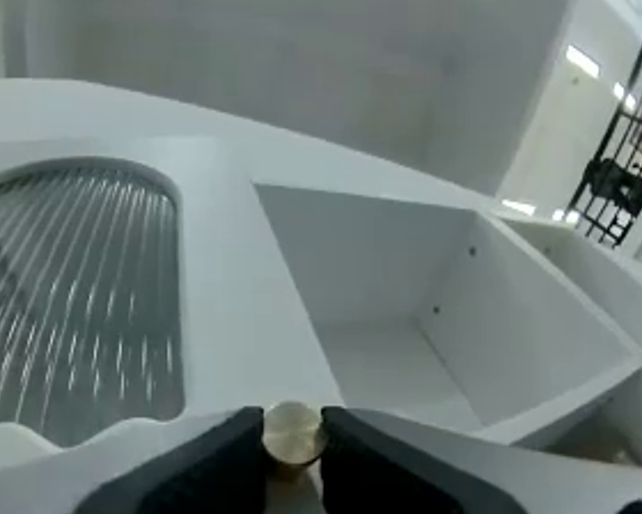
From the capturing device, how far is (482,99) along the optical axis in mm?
4592

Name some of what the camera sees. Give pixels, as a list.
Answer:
- ribbed glass pane (26, 301)

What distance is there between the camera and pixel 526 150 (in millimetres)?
5070

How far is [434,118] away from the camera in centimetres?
485.2

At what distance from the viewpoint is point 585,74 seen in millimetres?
4533

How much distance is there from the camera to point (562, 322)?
39.8 cm

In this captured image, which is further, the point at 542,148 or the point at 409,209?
the point at 542,148

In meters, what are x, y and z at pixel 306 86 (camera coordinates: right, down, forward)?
(-0.172, -2.251, 4.245)

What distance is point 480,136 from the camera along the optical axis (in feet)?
16.080

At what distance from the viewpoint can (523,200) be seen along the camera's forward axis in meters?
5.754

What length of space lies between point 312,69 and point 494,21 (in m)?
2.633

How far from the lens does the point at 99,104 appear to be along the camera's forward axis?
1.263m

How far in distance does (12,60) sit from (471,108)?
219.77 inches

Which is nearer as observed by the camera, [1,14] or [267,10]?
[1,14]

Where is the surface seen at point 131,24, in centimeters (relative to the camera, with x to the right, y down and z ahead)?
(-210.4, -264.4, 309.7)

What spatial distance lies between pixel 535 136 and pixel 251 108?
4.420m

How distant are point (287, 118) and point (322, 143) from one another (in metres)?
3.210

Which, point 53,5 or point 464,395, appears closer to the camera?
point 464,395
